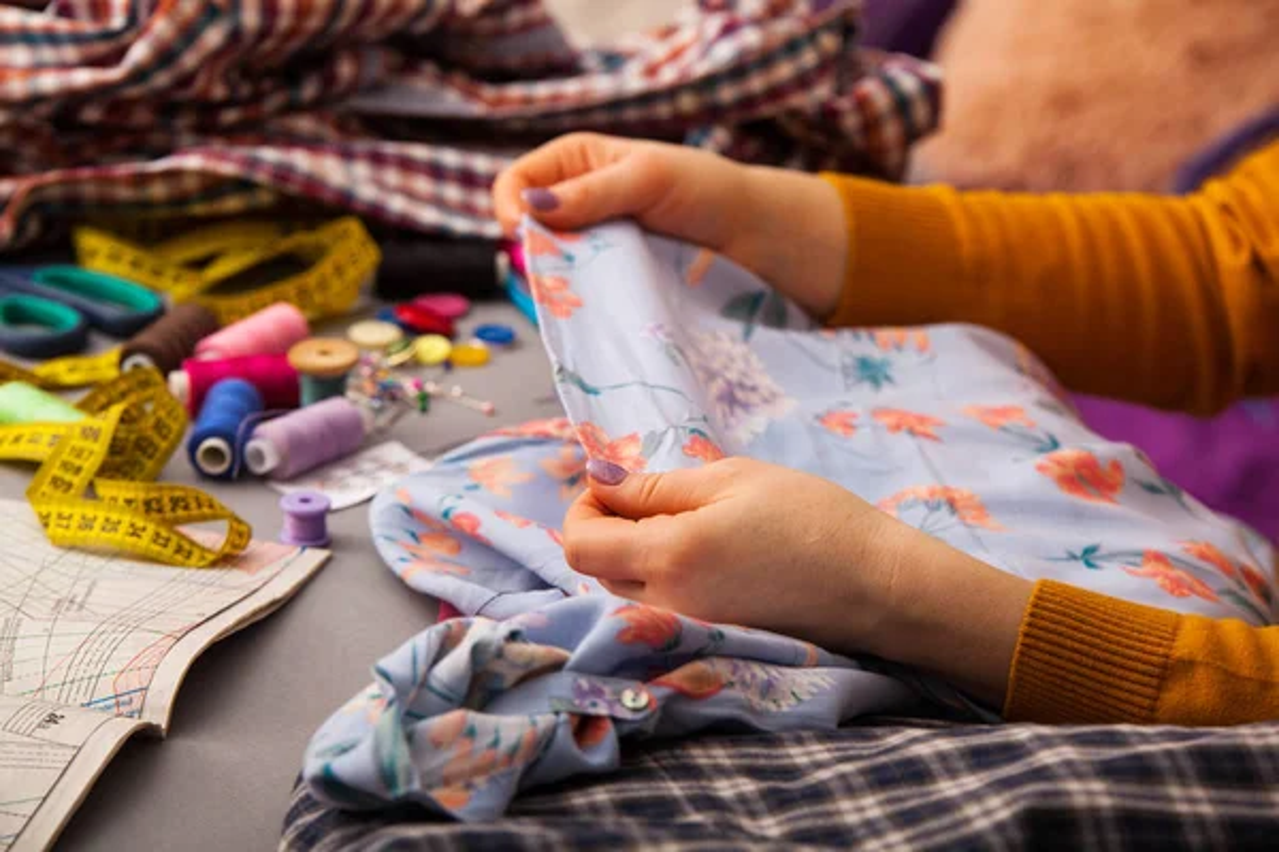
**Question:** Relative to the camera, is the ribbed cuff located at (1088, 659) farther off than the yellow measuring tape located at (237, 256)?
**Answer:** no

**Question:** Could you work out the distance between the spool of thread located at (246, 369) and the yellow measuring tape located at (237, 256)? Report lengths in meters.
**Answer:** about 0.167 m

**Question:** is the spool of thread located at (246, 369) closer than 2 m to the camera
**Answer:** yes

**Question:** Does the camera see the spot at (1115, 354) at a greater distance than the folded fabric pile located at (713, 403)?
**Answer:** yes

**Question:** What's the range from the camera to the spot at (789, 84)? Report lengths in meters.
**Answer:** about 1.267 m

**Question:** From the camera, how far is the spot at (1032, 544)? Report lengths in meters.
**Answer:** about 0.887 m

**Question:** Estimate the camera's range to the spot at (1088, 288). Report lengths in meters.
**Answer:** about 1.105 m

